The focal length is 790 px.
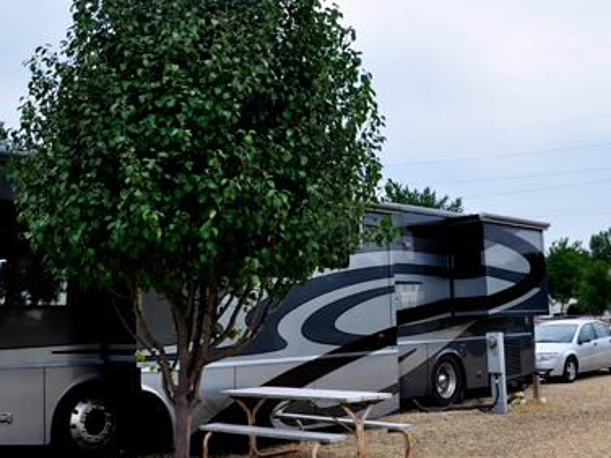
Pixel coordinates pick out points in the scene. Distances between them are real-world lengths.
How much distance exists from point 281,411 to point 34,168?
14.6ft

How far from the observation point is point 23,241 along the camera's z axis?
301 inches

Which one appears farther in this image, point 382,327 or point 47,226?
point 382,327

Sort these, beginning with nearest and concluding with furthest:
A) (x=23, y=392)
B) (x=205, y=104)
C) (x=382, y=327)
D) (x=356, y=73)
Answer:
1. (x=205, y=104)
2. (x=356, y=73)
3. (x=23, y=392)
4. (x=382, y=327)

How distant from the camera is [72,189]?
5.36 m

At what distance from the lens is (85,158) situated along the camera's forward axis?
5.55m

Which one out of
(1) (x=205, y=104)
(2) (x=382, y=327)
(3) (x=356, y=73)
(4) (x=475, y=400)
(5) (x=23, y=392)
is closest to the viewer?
(1) (x=205, y=104)

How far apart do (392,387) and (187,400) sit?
15.6ft

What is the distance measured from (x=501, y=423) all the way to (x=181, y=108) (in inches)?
277

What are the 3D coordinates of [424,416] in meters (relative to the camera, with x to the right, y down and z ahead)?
(1.69, 2.66, 11.15)

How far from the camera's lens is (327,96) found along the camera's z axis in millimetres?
6015

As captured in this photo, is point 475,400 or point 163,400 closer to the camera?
point 163,400

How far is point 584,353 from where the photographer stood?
1693cm

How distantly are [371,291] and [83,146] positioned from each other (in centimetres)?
540

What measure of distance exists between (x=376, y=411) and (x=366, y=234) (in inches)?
184

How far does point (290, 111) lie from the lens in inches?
230

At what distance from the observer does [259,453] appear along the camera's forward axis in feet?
27.4

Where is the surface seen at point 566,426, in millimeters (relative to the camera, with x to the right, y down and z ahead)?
(3293, 2492, 9925)

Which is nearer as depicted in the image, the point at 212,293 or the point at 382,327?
the point at 212,293

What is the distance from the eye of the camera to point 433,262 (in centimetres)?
1203

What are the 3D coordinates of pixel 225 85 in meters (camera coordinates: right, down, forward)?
(-0.55, -0.98, 5.34)

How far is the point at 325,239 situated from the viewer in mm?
5953

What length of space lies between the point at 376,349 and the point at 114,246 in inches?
218
